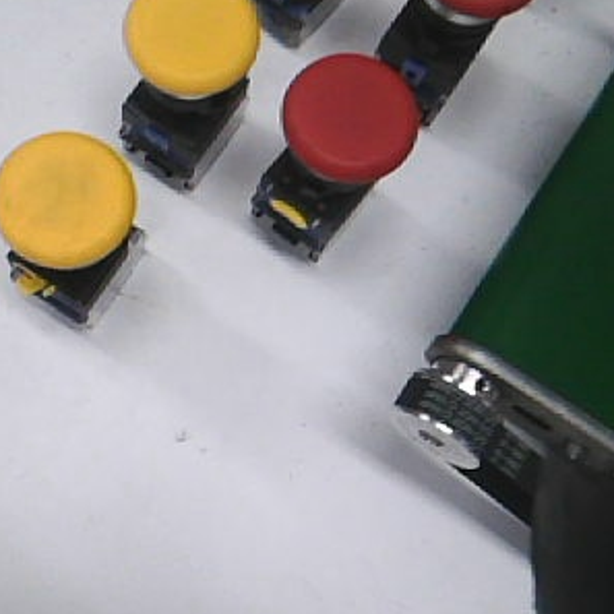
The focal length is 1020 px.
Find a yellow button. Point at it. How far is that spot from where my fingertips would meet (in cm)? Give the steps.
Where the fingertips would meet: at (221, 597), depth ≈ 11.6 cm
Yellow button: at (65, 189), depth ≈ 27.1 cm
Forward = object depth - fingertip depth = 27.1 - 11.6 = 15.5 cm
Right of the fingertips ≈ -4.2 cm
Down from the fingertips ≈ -6.5 cm
Total distance = √(forward² + right² + down²) = √(15.5² + (-4.2)² + (-6.5)²) = 17.3 cm
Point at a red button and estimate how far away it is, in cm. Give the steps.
Position in the image: (350, 110)
Edges: (302, 71), (397, 166)
Apparent span = √((397 - 302)² + (166 - 71)²) = 134 px
Physical span ≈ 3.8 cm
Distance from the camera = focal length · physical span / apparent span = 1020 · 3.8 / 134 = 28.9 cm
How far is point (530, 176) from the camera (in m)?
0.36
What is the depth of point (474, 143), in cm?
36.5
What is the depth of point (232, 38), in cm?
28.6
